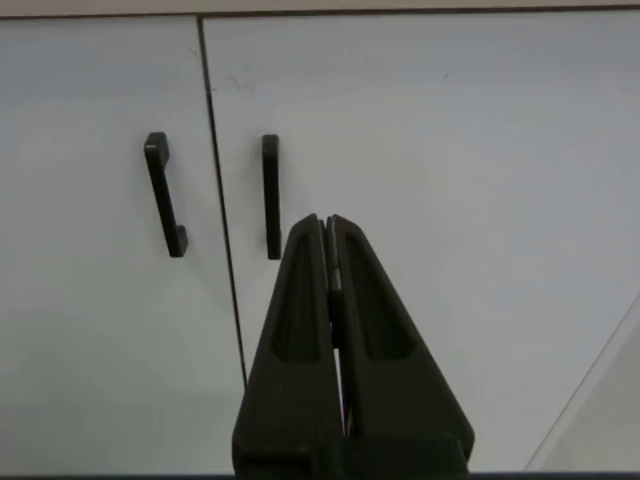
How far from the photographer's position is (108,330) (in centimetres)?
42.8

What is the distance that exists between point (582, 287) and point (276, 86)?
1.151ft

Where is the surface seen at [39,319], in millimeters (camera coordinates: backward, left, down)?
(-417, 281, 80)

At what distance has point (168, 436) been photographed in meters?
0.558

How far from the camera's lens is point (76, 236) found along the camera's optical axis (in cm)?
35.6

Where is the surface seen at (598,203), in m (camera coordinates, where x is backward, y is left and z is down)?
(-0.374, -0.231, -0.031)

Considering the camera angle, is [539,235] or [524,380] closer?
[539,235]

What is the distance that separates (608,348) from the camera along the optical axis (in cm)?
49.1

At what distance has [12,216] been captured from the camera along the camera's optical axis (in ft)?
1.118

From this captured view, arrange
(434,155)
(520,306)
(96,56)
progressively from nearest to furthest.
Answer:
(96,56)
(434,155)
(520,306)

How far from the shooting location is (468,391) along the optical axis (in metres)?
0.529

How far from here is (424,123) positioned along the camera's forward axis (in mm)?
318

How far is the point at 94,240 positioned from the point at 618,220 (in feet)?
1.479

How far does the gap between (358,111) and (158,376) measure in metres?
0.365

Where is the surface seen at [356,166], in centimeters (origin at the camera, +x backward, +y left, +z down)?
(-33.4, -2.7, -5.6)

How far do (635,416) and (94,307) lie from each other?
1036mm

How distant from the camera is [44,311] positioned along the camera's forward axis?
40.9 centimetres

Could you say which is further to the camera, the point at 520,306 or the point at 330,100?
the point at 520,306

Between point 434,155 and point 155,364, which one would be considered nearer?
point 434,155

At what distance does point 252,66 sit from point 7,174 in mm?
208

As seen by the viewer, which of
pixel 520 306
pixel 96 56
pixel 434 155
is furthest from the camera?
pixel 520 306

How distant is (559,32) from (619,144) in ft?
0.359

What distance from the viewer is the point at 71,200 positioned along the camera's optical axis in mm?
335
